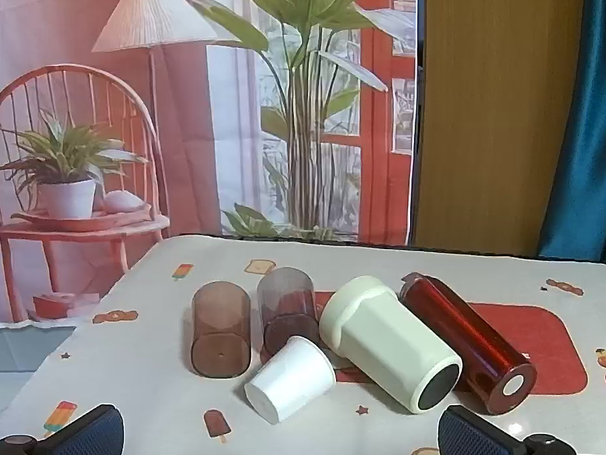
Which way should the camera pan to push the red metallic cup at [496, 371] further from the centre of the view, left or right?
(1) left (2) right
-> (1)
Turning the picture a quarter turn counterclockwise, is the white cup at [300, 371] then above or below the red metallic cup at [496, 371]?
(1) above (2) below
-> (2)
